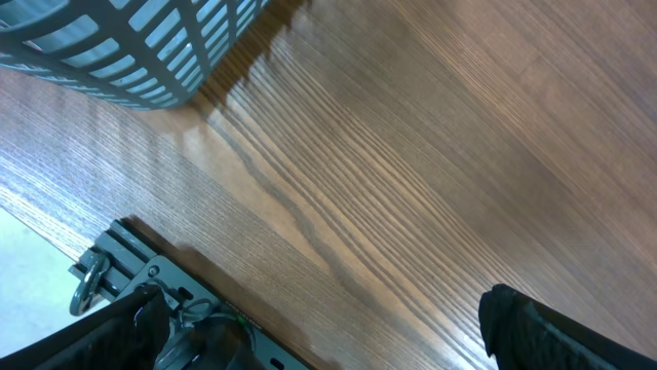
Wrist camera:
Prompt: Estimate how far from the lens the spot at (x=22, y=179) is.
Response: 31.2 cm

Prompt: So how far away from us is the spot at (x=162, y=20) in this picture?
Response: 17.2 cm

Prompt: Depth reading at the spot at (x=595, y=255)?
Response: 41.8 cm

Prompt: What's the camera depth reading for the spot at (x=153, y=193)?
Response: 33.2 cm

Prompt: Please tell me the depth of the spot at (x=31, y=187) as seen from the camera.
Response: 31.3 cm

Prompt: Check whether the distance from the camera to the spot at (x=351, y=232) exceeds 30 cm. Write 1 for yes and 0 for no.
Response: 1

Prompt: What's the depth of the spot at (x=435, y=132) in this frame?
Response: 38.5 cm

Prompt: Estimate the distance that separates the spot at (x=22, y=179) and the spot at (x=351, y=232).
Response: 32.5 cm

